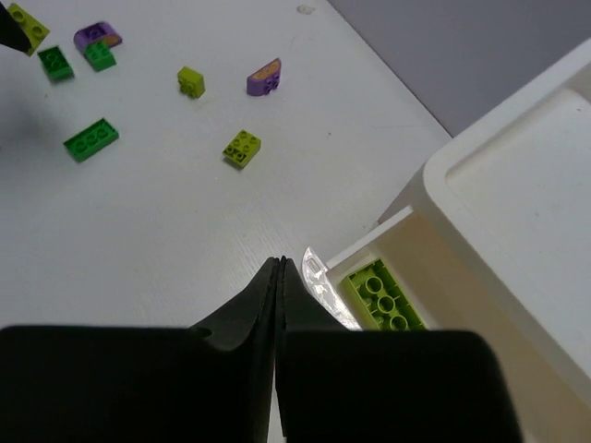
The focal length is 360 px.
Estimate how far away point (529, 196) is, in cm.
24.2
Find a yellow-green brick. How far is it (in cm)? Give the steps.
Pixel: (191, 82)
Edges: (177, 76), (204, 90)
Size in pixels = sqrt((204 - 177)^2 + (90 - 76)^2) = 30 px
True size: about 4.1 cm
Distance from the camera = focal length * true size / size in pixels = 360 * 4.1 / 30 = 49.2 cm
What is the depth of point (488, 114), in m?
0.241
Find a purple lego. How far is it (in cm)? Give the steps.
Pixel: (263, 80)
Edges: (247, 91), (280, 71)
Size in pixels = sqrt((280 - 247)^2 + (91 - 71)^2) = 39 px
True size: about 5.8 cm
Distance from the camera = focal length * true size / size in pixels = 360 * 5.8 / 39 = 53.5 cm
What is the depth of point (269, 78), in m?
0.529
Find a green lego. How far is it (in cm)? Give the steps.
Pixel: (102, 134)
Edges: (70, 153), (112, 127)
Size in pixels = sqrt((112 - 70)^2 + (153 - 127)^2) = 49 px
True size: about 6.3 cm
Distance from the camera = focal length * true size / size in pixels = 360 * 6.3 / 49 = 46.3 cm
